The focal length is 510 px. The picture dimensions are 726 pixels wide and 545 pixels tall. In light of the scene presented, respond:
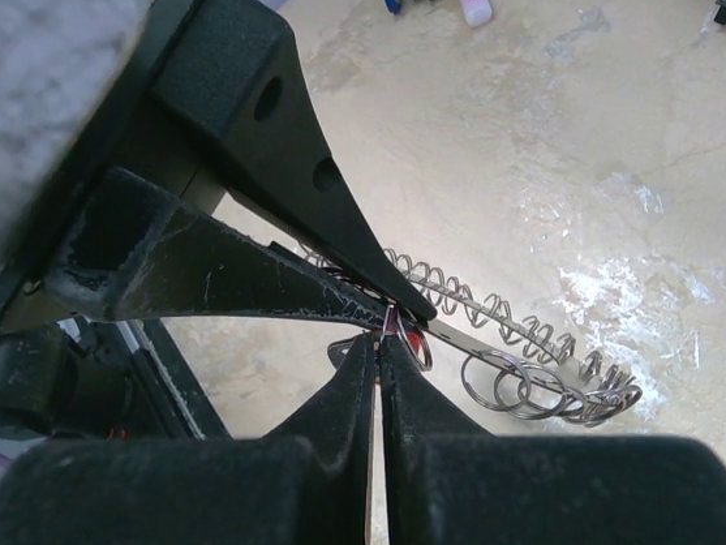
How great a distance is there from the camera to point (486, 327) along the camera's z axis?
35.8 cm

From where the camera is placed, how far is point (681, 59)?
0.374 meters

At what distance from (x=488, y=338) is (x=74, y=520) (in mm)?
342

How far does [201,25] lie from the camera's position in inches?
3.02

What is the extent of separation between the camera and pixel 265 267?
114 mm

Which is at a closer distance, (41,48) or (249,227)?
(41,48)

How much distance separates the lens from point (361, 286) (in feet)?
0.496

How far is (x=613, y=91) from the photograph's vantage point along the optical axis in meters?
0.388

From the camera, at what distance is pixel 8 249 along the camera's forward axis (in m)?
0.072

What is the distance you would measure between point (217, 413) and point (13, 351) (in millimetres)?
155

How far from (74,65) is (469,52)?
0.457 metres

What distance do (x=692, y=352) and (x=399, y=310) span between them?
0.233m

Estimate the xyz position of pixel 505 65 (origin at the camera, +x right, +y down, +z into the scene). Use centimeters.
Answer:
(12.3, -17.9, 44.5)

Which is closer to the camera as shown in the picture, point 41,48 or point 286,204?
point 41,48

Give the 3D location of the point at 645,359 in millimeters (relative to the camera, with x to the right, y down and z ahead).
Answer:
(174, 53, 305)

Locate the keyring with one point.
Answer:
(505, 333)

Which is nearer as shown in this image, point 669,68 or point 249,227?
point 669,68

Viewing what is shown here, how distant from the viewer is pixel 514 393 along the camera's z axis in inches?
13.08
